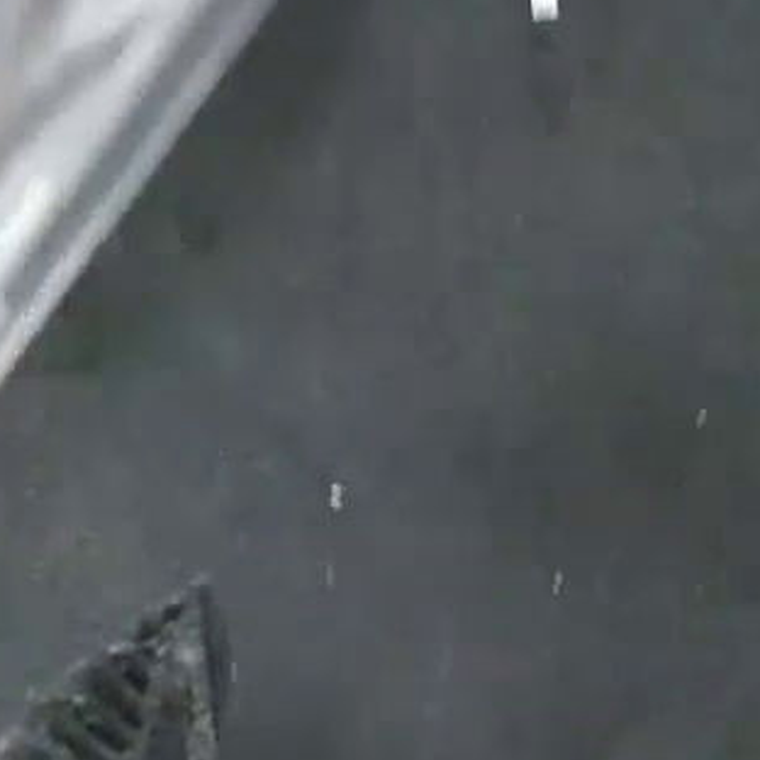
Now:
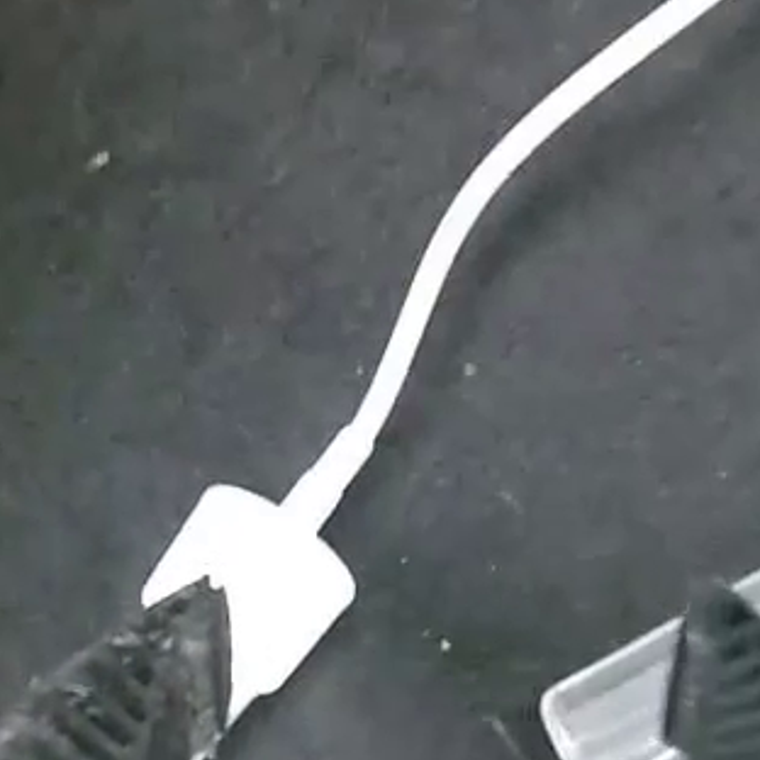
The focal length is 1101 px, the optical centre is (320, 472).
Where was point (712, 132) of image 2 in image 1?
out of view
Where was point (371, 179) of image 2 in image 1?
out of view
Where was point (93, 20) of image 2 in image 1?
out of view
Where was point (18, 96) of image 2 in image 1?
out of view
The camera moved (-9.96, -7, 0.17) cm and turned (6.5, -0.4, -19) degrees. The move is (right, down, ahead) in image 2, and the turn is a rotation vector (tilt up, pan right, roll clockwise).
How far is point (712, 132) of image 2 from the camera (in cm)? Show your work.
Same point in image 1: out of view, so can't triangulate
Depth ≈ 14.6 cm
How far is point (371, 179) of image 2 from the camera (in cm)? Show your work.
Same point in image 1: out of view, so can't triangulate
Depth ≈ 14.6 cm
